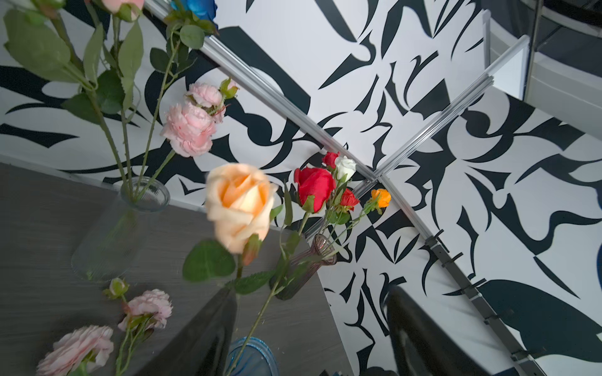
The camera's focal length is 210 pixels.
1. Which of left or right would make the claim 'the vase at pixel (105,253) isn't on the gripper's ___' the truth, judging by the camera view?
right
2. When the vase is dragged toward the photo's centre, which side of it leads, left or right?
right
